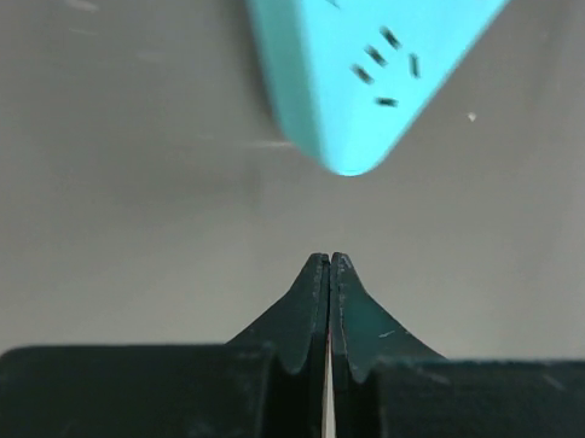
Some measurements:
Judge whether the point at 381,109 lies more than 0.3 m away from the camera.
no
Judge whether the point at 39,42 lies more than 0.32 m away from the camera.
no
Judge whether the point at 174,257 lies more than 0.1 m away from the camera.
yes
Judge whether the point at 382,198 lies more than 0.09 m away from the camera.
yes
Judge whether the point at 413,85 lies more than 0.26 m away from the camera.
no
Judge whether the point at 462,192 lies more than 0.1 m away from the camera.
yes
